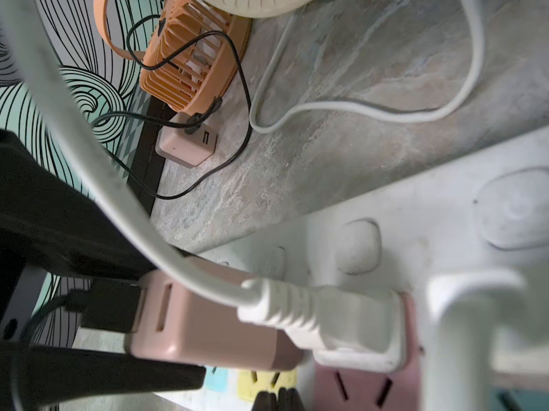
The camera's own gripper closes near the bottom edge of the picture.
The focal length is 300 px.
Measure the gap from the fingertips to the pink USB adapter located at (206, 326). Approximately 3.4 cm
